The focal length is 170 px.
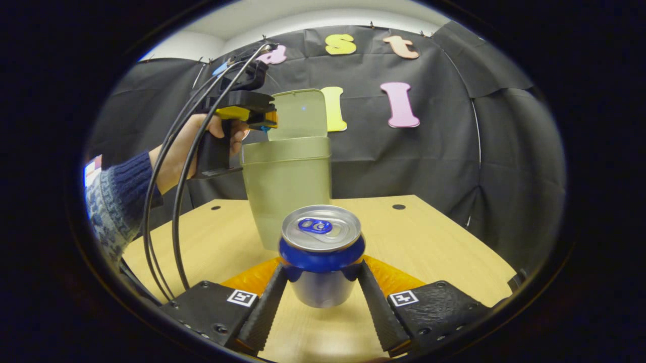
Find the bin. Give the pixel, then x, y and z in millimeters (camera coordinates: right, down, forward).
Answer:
(287,192), at (-80, 13, 334)

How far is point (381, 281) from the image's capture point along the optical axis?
88mm

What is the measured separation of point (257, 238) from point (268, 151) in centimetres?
31.2

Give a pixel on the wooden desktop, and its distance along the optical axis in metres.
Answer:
[434, 237], 0.368 metres

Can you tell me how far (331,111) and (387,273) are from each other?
835 mm

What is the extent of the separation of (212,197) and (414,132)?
1282mm

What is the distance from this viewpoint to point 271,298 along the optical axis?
0.075 meters

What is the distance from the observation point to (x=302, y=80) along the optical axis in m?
0.735

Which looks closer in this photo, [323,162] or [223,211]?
[323,162]

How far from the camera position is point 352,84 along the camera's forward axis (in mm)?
695

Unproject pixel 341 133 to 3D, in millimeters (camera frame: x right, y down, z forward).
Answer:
(81, -305, 765)

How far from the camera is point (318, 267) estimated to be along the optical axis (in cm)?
9.1

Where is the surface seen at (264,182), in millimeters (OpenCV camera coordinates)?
(-130, -10, 328)

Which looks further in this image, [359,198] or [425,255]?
[359,198]

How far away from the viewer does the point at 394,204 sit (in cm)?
65.4

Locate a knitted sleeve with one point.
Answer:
(119,196)

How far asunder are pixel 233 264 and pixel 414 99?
3.425ft

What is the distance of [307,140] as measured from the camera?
0.298 meters

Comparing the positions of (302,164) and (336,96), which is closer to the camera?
(302,164)

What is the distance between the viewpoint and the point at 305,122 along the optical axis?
46.0 centimetres
